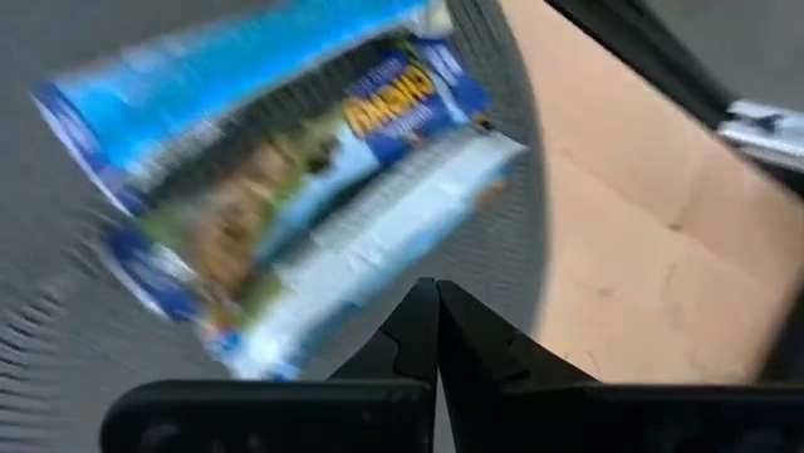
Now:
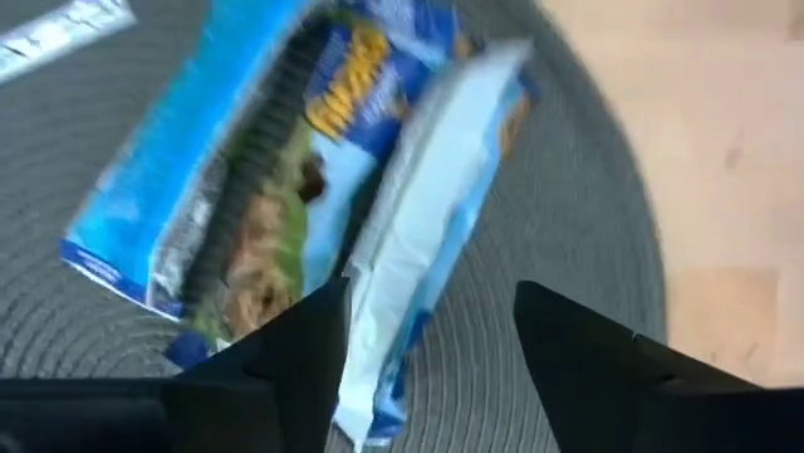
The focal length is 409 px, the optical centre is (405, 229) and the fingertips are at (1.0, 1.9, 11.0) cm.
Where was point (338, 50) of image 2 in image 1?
[393, 72]
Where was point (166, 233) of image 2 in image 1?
[174, 134]
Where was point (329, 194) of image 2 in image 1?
[331, 175]
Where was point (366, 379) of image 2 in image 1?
[277, 337]
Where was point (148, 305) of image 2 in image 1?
[110, 188]
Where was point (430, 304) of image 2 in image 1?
[362, 298]
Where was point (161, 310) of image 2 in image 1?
[119, 198]
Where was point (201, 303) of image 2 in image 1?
[158, 209]
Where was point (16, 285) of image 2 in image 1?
out of view
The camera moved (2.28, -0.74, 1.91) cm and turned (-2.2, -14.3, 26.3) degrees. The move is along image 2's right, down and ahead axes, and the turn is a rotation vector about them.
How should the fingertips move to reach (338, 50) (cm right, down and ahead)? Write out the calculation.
Same point in image 1: (393, 72)
Lens distortion: small
Corrected for the turn = (393, 72) rotated by (2.2, 14.3, -26.3) degrees = (419, 53)
Parallax in x = 419 - 338 = 81 px
Pixels from centre = 419 - 405 = 14 px
Depth = (focal length * move right - pixels from centre * move ahead) / parallax = (409 * 2.28 - 14 * 1.91) / 81 = (932.52 - 26.74) / 81 = 905.78 / 81 = 11.2 cm
Right of the camera = (x - centre x) * depth / focal length = (338 - 405) * 11.2 / 409 = -1.8 cm
Down from the camera = (y - centre y) * depth / focal length = (50 - 229) * 11.2 / 409 = -4.9 cm
From the fingertips = (right, down, depth) - fingertips = (-1.8, -4.9, 11.2) - (1.0, 1.9, 11.0) = (-2.8, -6.8, 0.2) cm
Would closing now pinch that exact spot? no
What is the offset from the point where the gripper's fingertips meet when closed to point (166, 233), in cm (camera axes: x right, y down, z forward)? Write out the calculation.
Same point in image 1: (174, 134)
Lens distortion: small
Corrected for the turn = (174, 134) rotated by (2.2, 14.3, -26.3) degrees = (272, 208)
Parallax in x = 272 - 166 = 106 px
Pixels from centre = 272 - 405 = -133 px
Depth = (focal length * move right - pixels from centre * move ahead) / parallax = (409 * 2.28 - (-133) * 1.91) / 106 = (932.52 - (-254.03)) / 106 = 1186.55 / 106 = 11.2 cm
Right of the camera = (x - centre x) * depth / focal length = (166 - 405) * 11.2 / 409 = -6.5 cm
Down from the camera = (y - centre y) * depth / focal length = (233 - 229) * 11.2 / 409 = 0.1 cm
From the fingertips = (right, down, depth) - fingertips = (-6.5, 0.1, 11.2) - (1.0, 1.9, 11.0) = (-7.5, -1.8, 0.2) cm
Would closing now pinch that exact spot? no
